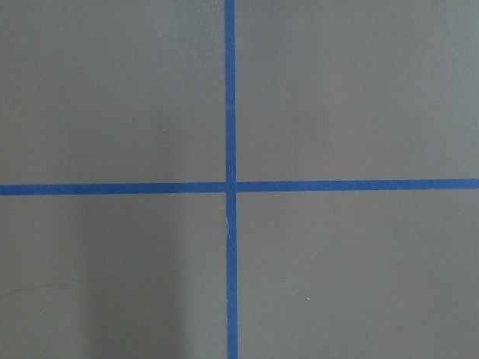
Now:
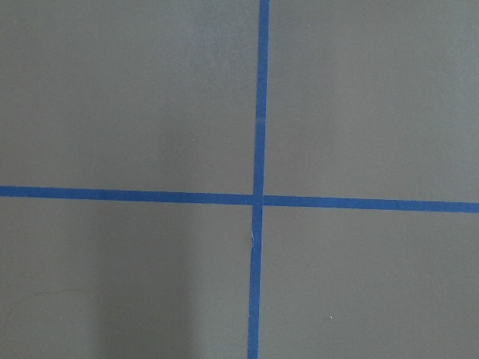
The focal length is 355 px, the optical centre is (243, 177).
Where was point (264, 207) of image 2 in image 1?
[237, 193]
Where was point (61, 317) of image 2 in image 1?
[41, 312]
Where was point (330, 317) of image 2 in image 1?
[308, 299]
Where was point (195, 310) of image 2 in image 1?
[174, 298]
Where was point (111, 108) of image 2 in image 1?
[80, 101]
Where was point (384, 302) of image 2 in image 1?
[359, 281]
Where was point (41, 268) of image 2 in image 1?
[18, 265]
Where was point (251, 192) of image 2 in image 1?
[224, 179]
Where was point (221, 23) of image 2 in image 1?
[186, 11]
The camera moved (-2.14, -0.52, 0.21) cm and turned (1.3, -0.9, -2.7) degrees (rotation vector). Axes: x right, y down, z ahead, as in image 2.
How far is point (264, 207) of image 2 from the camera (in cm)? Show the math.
Same point in image 1: (237, 193)
Lens distortion: small
Corrected for the turn = (237, 193) rotated by (-1.3, 0.9, 2.7) degrees = (242, 201)
Shift in x = 242 − 264 = -22 px
Pixels from centre = 242 − 243 = -1 px
Depth = (focal length × move right − pixels from centre × move ahead) / shift = (355 × (-2.14) − (-1) × 0.21) / (-22) = (-759.7 − (-0.21)) / (-22) = -759.49 / (-22) = 34.5 cm
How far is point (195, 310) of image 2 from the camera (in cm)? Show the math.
Same point in image 1: (174, 298)
Lens distortion: small
Corrected for the turn = (174, 298) rotated by (-1.3, 0.9, 2.7) degrees = (173, 303)
Shift in x = 173 − 195 = -22 px
Pixels from centre = 173 − 243 = -70 px
Depth = (focal length × move right − pixels from centre × move ahead) / shift = (355 × (-2.14) − (-70) × 0.21) / (-22) = (-759.7 − (-14.7)) / (-22) = -745 / (-22) = 33.9 cm
